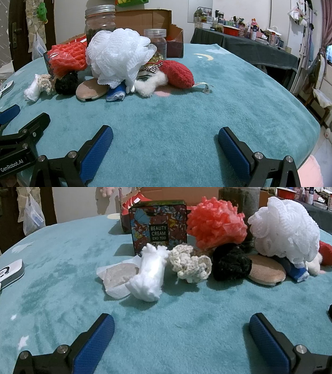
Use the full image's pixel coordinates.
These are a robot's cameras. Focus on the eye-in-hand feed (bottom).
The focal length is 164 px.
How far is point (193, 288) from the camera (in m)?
0.147
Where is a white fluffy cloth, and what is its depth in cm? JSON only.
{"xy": [149, 274], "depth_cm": 12.0}
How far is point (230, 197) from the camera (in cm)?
18.0
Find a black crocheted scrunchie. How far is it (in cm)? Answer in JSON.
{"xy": [230, 262], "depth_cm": 13.7}
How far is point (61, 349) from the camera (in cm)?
6.1
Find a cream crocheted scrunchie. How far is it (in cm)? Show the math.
Pixel: (190, 262)
Edge pixels: (169, 252), (208, 277)
Size in pixels = √((208 − 169)² + (277 − 252)²) = 46 px
Actual size ≈ 3.8 cm
Distance = focal length × actual size / size in pixels = 164 × 3.8 / 46 = 13.5 cm
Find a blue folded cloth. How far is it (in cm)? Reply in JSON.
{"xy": [298, 270], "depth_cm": 14.8}
